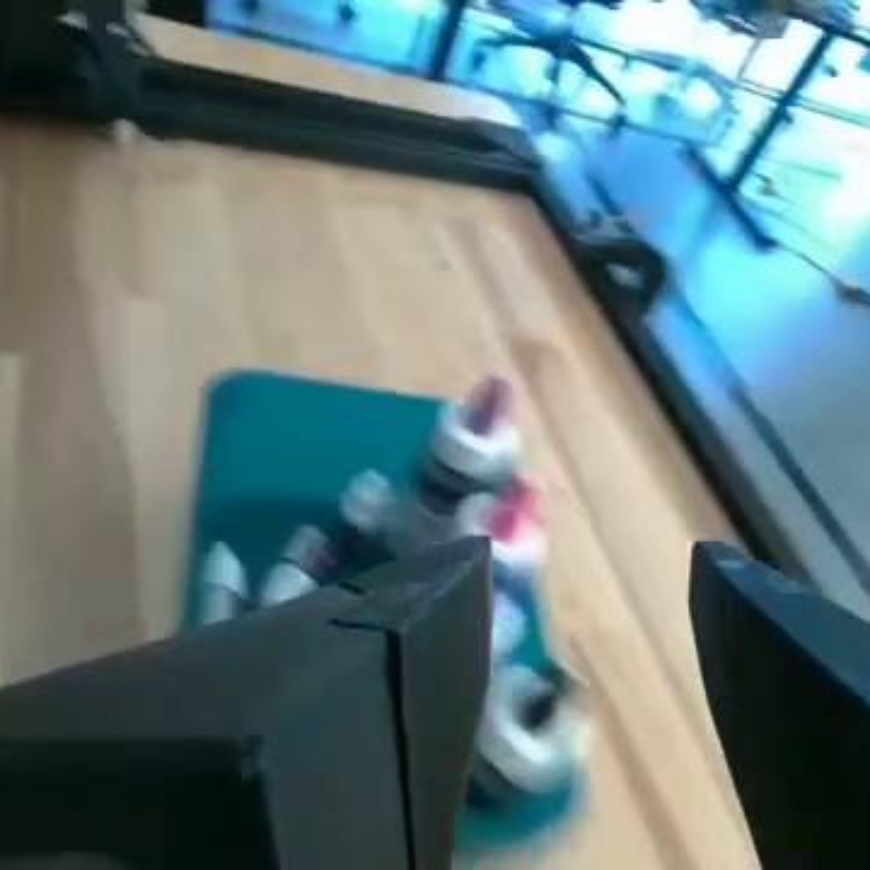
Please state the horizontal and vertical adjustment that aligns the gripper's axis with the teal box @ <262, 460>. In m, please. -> 0.126 meters to the left; 0.073 meters down.
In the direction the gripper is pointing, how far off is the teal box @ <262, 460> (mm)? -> Around 219 millimeters.
